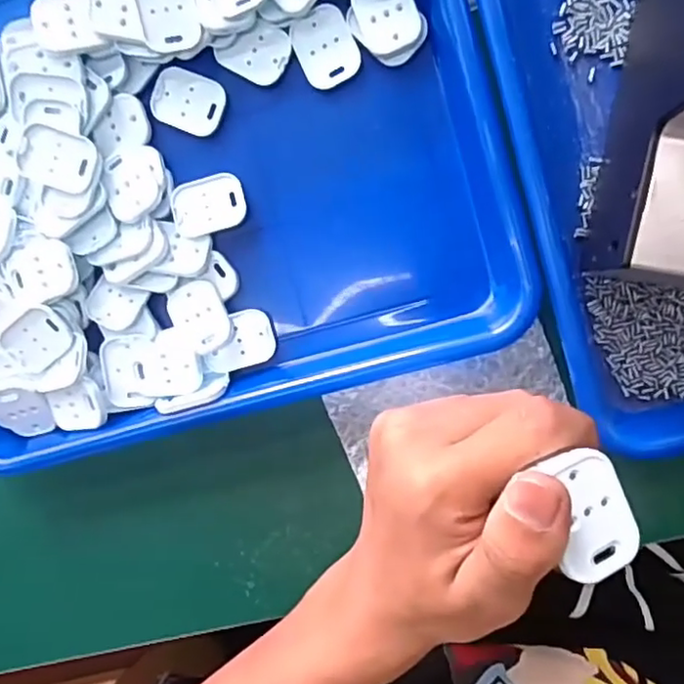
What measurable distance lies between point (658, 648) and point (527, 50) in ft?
1.167

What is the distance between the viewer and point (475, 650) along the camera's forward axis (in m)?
0.340

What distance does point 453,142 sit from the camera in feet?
1.069

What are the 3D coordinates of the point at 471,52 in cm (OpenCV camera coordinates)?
(6.2, -13.9, 30.0)

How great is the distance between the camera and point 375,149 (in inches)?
13.19

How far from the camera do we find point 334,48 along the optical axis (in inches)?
12.84

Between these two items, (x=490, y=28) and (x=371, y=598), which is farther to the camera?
(x=490, y=28)

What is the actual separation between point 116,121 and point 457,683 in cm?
35.1

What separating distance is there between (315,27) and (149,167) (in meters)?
0.115

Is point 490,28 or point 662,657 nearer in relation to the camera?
point 490,28

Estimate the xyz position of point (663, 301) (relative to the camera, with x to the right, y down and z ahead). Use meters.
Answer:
(0.165, -0.021, 0.320)

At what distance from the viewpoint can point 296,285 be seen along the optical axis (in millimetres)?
348

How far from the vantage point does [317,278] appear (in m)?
0.348

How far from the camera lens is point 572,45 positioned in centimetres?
31.3

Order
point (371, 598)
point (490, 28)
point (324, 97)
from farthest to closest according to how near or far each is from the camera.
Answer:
1. point (324, 97)
2. point (490, 28)
3. point (371, 598)

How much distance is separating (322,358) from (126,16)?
20.4 cm

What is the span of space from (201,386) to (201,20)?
7.53 inches

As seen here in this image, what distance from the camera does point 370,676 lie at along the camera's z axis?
0.839 feet

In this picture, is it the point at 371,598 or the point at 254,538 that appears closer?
the point at 371,598

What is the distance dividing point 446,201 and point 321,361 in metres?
0.110

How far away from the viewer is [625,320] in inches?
12.73

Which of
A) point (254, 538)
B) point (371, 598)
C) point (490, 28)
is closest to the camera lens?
point (371, 598)

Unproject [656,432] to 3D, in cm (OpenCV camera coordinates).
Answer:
(15.4, 4.4, 30.6)
